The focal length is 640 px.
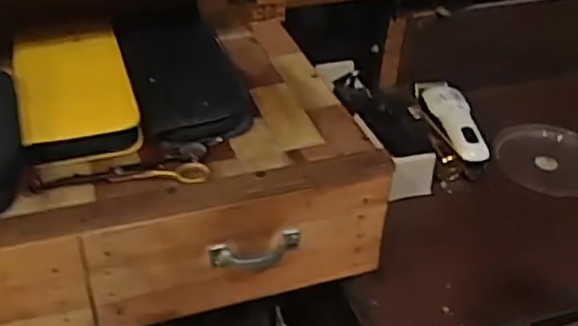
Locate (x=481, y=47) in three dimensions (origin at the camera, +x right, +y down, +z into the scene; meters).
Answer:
(0.257, -0.154, 0.881)

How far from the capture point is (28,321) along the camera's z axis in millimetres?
468

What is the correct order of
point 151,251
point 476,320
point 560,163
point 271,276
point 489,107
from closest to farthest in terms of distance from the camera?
point 151,251, point 271,276, point 476,320, point 560,163, point 489,107

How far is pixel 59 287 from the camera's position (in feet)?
1.505

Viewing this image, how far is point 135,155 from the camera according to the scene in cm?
51.6

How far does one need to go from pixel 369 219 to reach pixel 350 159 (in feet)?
0.190

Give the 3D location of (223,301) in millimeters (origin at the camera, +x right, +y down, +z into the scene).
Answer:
(-54, 115, 524)

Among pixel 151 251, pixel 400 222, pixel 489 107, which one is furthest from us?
pixel 489 107

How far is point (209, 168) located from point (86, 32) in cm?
22.7

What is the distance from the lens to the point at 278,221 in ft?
1.621

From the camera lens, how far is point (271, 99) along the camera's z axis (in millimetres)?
590

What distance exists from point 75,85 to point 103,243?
16.5 cm

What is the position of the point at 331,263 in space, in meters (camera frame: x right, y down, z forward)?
(0.036, 0.086, 0.547)

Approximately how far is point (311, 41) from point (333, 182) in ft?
1.195

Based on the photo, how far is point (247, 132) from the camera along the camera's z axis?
1.780 feet

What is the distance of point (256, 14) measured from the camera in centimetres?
70.3

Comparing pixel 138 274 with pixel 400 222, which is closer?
pixel 138 274

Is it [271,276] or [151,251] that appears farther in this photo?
[271,276]

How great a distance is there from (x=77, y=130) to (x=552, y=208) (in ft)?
1.703

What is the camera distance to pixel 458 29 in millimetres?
849

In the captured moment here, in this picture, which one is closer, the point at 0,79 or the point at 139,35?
the point at 0,79

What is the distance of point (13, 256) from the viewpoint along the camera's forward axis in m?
0.429

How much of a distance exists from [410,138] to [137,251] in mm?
391
